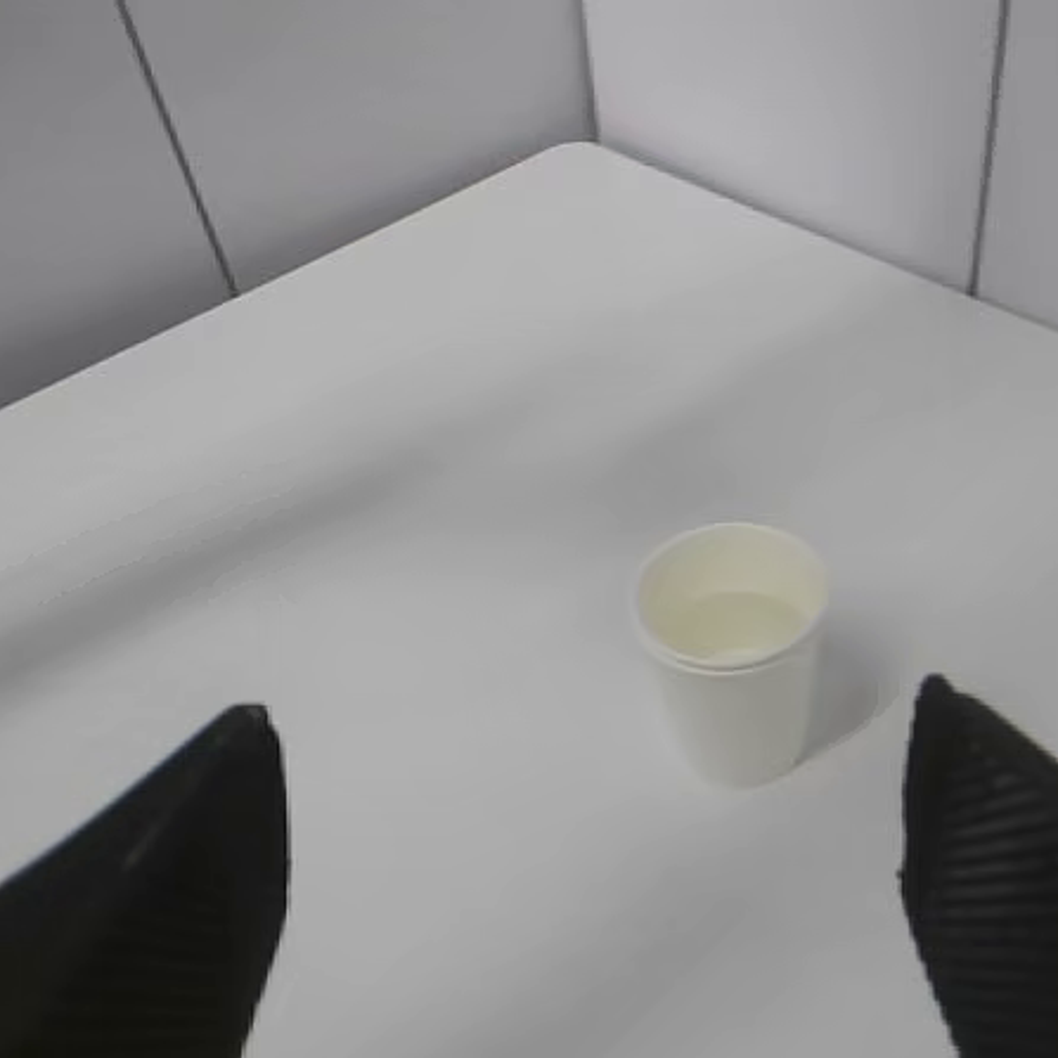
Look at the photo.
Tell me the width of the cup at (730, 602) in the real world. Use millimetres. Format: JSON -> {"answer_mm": 63}
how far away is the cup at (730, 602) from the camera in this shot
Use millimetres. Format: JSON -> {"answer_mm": 472}
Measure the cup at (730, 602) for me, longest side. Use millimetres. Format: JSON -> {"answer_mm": 105}
